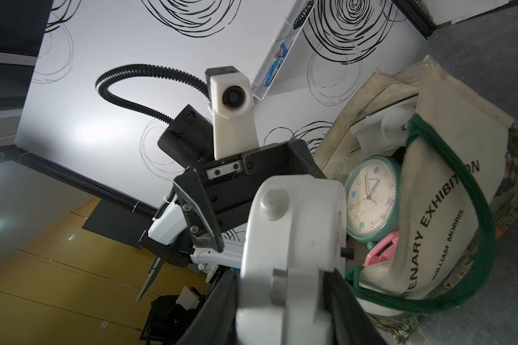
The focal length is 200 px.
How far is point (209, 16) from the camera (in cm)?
59.4
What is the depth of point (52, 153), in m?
0.655
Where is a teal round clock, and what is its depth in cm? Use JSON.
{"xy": [371, 186], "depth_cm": 30.6}
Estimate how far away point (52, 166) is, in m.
0.655
